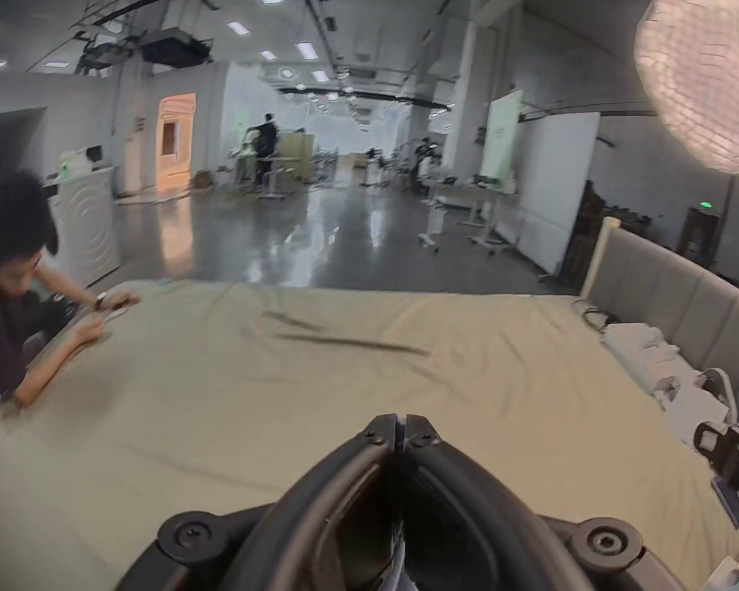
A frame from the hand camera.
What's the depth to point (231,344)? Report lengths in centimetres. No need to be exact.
roughly 68 cm

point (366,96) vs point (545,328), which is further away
point (366,96)

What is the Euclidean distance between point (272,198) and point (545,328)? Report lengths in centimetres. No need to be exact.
roughly 523 cm

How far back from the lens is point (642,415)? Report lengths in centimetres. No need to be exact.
roughly 48 cm

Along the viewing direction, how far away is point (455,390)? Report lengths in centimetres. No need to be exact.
roughly 60 cm

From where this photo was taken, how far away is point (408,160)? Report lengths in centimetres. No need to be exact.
roughly 622 cm

